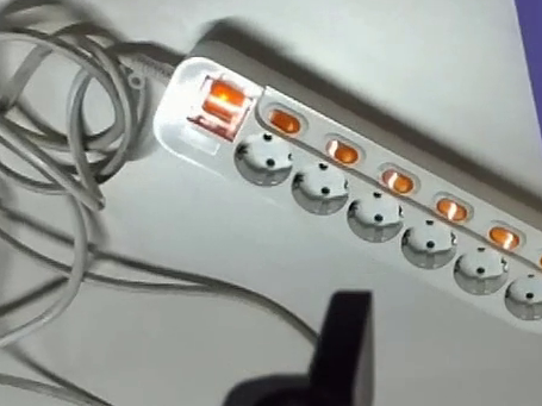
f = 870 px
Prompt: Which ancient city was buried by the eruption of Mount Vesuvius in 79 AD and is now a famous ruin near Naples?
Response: The city was Pompeii.

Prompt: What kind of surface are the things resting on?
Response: A plain, pale flat surface

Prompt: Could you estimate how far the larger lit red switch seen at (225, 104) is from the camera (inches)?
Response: 22.9 inches.

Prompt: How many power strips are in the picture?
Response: Just one

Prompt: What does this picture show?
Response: A white power strip with round sockets and orange switches lies on a pale surface beside a coiled cable, with a dark gripper part at the bottom.

